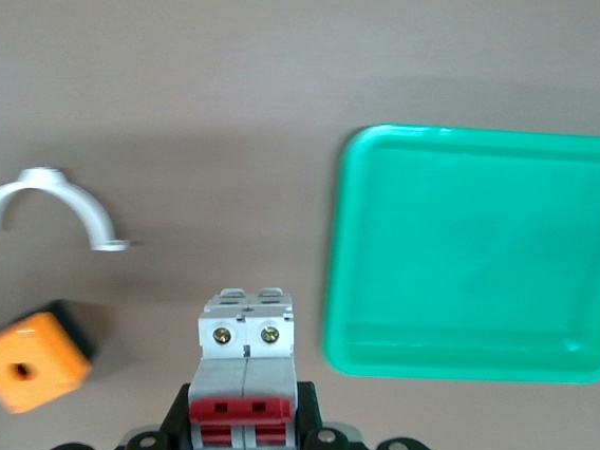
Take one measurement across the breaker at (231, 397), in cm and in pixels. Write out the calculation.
Physical size ≈ 3.5 cm
Edges: (188, 398), (297, 396)
Apparent size = √((297 - 188)² + (398 - 396)²) = 109 px
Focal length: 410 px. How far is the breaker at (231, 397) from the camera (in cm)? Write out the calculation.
Distance from the camera = focal length × physical size / apparent size = 410 × 3.5 / 109 = 13.2 cm
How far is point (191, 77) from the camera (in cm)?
36.8
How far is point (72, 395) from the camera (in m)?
0.478
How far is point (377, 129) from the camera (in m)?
0.364
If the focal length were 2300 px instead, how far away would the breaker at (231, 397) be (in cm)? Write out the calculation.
Distance from the camera = focal length × physical size / apparent size = 2300 × 3.5 / 109 = 73.9 cm
